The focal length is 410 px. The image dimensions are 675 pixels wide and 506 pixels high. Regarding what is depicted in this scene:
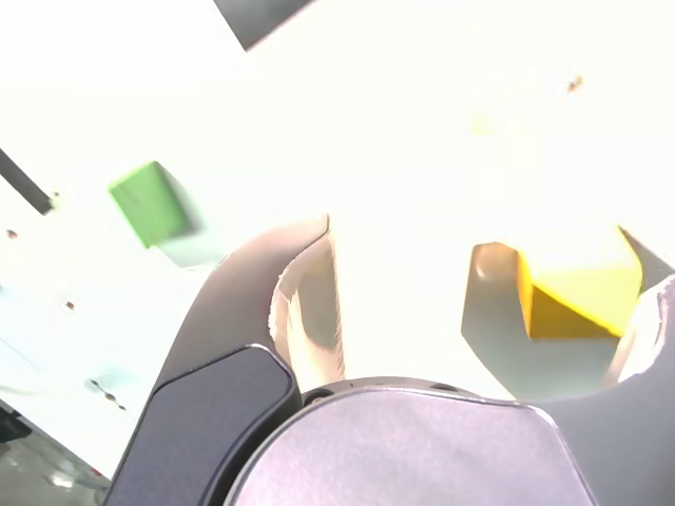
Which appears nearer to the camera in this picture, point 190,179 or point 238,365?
point 238,365

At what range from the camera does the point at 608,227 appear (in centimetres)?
18.7

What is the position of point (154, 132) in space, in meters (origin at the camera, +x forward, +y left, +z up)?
(0.218, 0.096, 0.065)

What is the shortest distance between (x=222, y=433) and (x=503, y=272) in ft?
0.62

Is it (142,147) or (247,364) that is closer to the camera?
(247,364)

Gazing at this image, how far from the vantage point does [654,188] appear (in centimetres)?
17.7

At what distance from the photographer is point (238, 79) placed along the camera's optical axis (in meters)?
0.19

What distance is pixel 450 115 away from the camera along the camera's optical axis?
18.0cm

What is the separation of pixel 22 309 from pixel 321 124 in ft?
1.01

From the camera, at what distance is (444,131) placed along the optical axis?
0.605ft

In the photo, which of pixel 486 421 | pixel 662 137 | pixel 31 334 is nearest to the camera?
pixel 486 421

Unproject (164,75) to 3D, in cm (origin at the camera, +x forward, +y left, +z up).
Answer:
(19.9, 8.3, 8.7)

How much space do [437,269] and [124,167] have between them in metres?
0.19

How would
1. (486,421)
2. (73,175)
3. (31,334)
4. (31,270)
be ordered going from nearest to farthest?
(486,421) < (73,175) < (31,270) < (31,334)

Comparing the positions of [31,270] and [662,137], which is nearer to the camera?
[662,137]

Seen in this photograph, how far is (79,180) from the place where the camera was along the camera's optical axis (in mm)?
248

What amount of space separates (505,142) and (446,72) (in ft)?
0.13

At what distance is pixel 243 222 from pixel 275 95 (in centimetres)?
7.7

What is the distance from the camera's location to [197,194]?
234 millimetres

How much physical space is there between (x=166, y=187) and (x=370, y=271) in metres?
0.12

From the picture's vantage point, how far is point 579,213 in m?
0.19

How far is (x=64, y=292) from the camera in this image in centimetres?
31.4

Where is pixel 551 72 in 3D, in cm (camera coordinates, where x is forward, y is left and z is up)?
(16.2, -8.6, 7.2)
